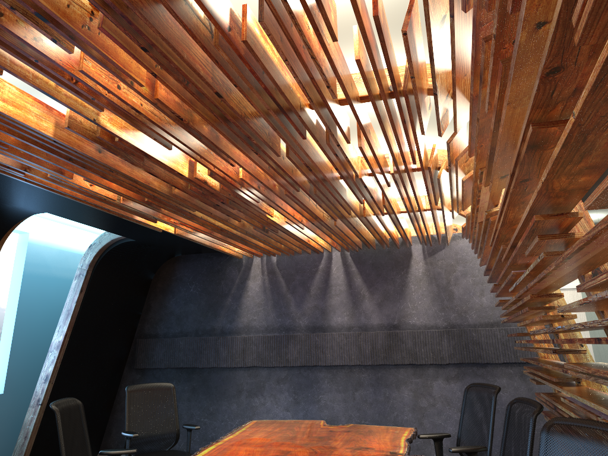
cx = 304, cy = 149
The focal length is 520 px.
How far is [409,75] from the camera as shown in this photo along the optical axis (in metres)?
3.03

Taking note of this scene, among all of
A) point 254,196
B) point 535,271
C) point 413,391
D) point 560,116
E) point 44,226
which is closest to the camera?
point 560,116

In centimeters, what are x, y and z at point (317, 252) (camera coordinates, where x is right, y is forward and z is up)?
(21, 804, -159)

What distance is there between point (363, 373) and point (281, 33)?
20.5 ft

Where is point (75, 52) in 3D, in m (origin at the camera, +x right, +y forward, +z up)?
(-1.20, 2.74, 0.51)

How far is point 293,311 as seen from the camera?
26.3ft

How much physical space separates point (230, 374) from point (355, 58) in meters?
6.74

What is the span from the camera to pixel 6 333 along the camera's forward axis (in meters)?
7.47

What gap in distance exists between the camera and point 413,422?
7.07 meters

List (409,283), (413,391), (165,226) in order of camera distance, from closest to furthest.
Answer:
1. (165,226)
2. (413,391)
3. (409,283)

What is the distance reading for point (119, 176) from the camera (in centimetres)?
439

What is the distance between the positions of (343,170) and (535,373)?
2657 millimetres

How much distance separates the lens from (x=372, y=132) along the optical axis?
391cm

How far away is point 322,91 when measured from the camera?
3.00m

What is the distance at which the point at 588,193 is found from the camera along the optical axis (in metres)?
5.83

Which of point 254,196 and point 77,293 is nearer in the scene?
point 254,196

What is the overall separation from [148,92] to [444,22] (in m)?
1.67

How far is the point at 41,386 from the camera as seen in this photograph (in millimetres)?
6952

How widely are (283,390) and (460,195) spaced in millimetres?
4583

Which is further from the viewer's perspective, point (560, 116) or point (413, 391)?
point (413, 391)

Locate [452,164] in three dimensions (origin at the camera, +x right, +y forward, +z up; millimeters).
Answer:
(1159, 4075, -112)

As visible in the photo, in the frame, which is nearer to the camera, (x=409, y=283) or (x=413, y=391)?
(x=413, y=391)

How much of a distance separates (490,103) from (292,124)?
1.31 m
